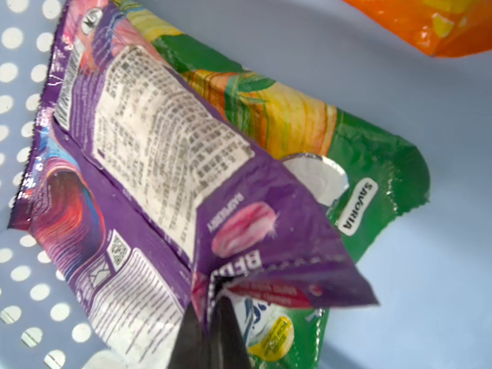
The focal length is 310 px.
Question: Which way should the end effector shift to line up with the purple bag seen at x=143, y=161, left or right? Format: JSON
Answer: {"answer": "left"}

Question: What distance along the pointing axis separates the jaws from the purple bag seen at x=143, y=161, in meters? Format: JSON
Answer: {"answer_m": 0.032}

